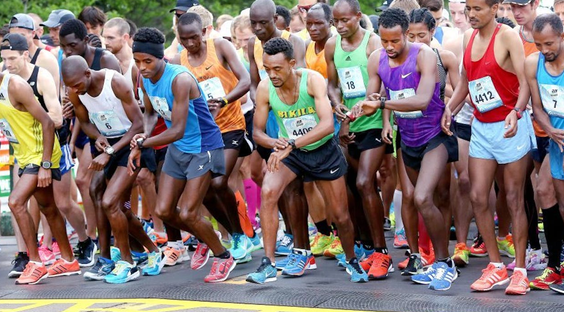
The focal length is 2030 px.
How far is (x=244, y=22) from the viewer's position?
71.8 ft

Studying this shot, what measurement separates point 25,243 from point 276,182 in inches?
110

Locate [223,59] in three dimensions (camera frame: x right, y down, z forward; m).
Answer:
(-0.54, -0.89, 18.77)

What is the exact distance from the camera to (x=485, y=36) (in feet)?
50.7

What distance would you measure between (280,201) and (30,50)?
12.1ft

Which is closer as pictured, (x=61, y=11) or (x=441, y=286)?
(x=441, y=286)

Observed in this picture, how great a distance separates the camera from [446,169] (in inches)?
658

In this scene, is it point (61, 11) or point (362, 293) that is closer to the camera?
point (362, 293)

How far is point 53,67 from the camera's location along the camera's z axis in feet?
66.5

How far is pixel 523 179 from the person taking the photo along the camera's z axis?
15.4m

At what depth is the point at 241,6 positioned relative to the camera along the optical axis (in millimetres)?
55329

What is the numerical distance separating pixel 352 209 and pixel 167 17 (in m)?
34.3

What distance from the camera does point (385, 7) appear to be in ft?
74.2

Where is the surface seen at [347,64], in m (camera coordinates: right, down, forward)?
(0.56, -0.78, 17.33)

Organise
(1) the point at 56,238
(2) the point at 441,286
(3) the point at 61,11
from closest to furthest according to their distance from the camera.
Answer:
(2) the point at 441,286
(1) the point at 56,238
(3) the point at 61,11

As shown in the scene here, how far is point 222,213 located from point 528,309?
5255 mm

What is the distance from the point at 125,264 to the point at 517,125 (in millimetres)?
4105

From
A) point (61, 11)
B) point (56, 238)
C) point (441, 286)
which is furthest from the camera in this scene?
point (61, 11)

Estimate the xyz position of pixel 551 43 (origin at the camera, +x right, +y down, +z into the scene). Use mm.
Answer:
(1890, -790, 14235)

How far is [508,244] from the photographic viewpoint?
1819cm

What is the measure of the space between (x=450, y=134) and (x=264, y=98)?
171cm

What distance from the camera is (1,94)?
17.7m
